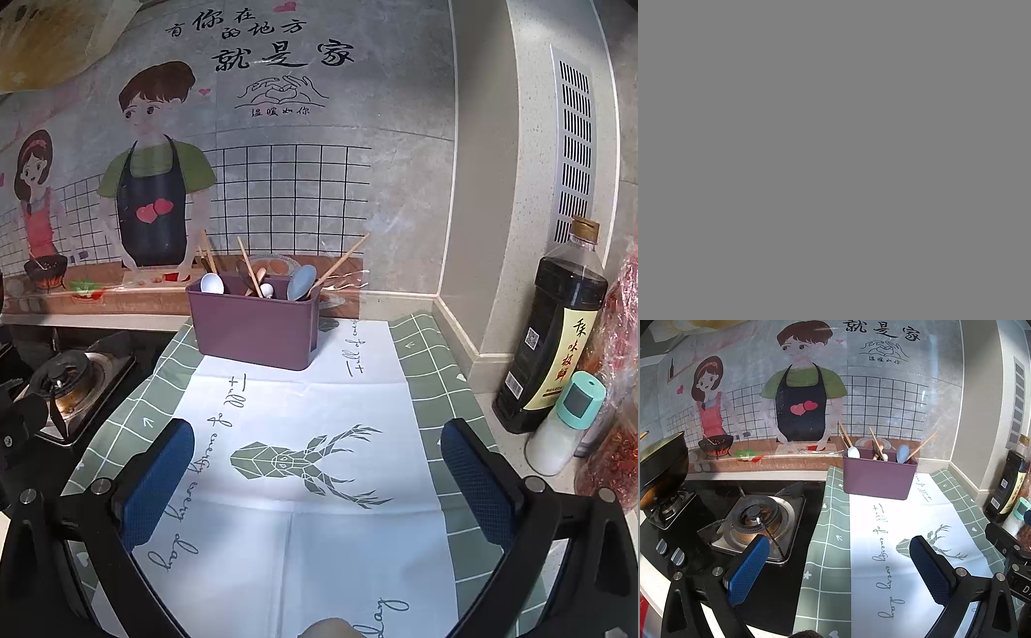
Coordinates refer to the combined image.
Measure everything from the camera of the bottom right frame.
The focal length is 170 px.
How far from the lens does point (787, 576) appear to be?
238 mm

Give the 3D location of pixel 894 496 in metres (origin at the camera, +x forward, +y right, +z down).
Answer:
(0.420, 0.156, 0.046)

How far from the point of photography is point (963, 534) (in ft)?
0.96

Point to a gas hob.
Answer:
(763, 520)

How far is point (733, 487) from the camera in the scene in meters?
0.48

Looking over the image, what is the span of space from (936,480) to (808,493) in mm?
429

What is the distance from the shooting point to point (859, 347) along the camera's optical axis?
1.199 feet

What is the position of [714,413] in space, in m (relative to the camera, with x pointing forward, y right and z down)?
(0.474, -0.462, -0.257)

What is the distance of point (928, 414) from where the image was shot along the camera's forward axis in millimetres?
450

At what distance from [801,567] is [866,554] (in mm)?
122

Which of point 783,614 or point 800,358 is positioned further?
point 800,358

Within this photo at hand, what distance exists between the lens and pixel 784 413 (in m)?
0.48

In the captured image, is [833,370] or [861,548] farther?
[833,370]

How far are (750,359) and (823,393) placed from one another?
0.931 ft

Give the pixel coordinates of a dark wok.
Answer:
(655, 468)

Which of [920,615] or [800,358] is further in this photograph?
[800,358]

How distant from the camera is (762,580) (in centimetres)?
22.5

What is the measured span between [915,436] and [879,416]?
0.14 metres

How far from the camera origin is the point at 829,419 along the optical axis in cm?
48.8
